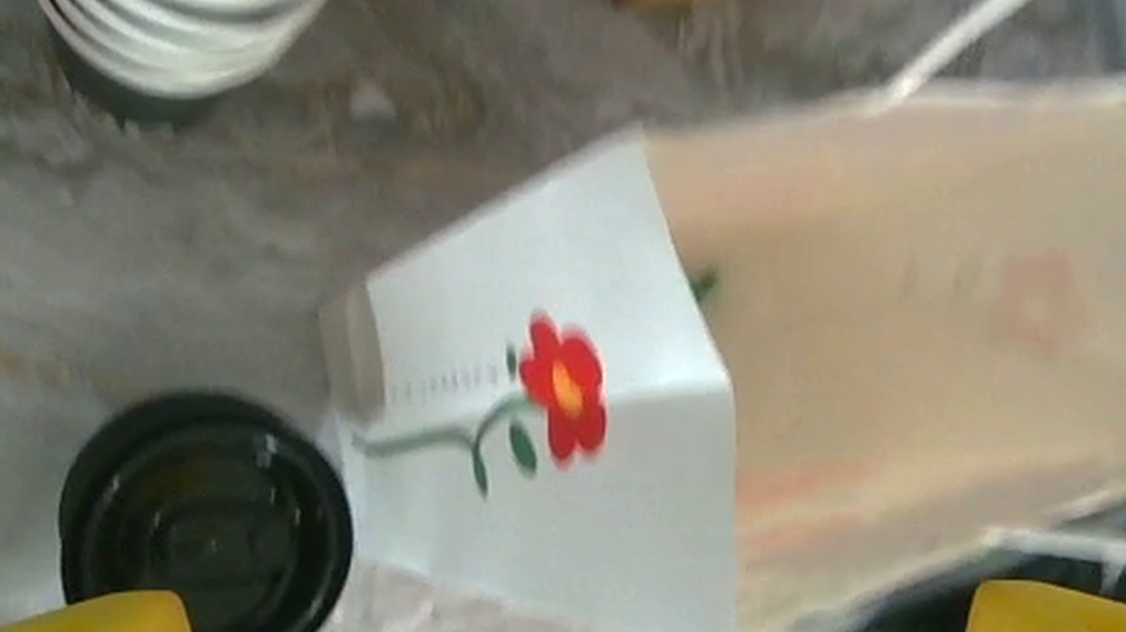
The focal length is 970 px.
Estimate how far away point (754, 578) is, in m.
0.203
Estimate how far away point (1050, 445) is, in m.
0.294
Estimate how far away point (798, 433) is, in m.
0.449
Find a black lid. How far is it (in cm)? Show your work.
Pixel: (198, 497)
Edges: (84, 451), (331, 611)
Apparent span = √((331 - 84)² + (611 - 451)²) = 294 px
True span ≈ 9.7 cm
Depth = focal length × true span / apparent span = 970 × 9.7 / 294 = 32.0 cm
